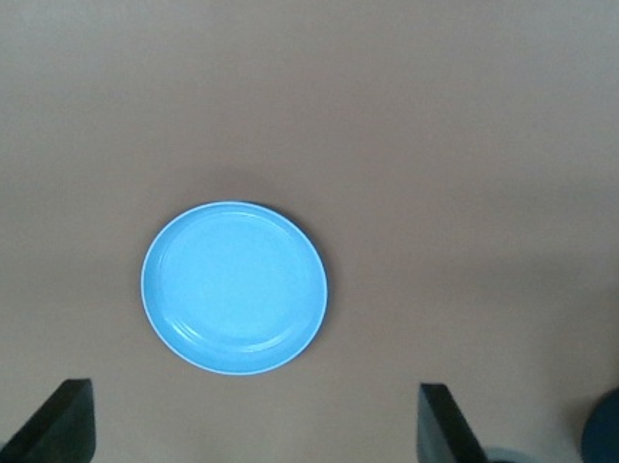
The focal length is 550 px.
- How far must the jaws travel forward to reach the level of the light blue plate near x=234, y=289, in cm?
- 43.4 centimeters
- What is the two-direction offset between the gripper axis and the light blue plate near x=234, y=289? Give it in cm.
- 5.4 centimeters left; 9.4 centimeters down
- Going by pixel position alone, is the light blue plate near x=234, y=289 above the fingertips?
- yes
